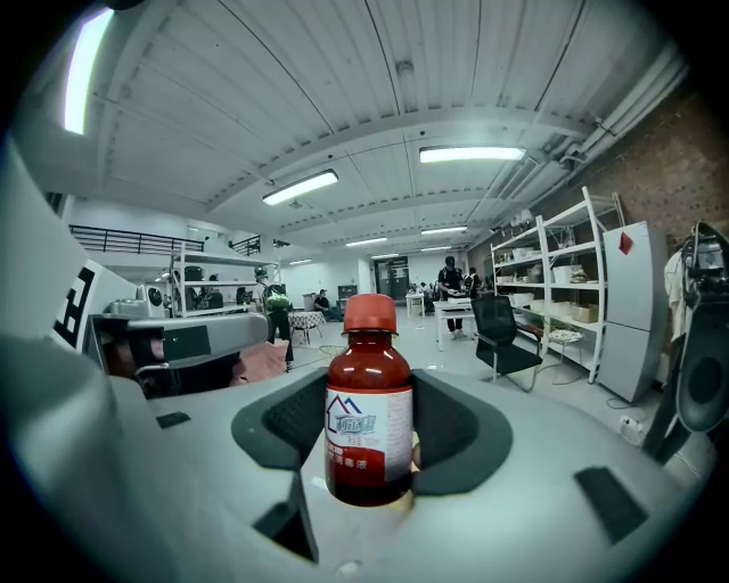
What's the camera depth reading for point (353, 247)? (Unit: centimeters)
around 511 centimeters
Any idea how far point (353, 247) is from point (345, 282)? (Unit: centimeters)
around 110 centimeters
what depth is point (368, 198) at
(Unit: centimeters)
around 321 centimeters
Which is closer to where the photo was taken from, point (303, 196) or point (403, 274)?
point (303, 196)
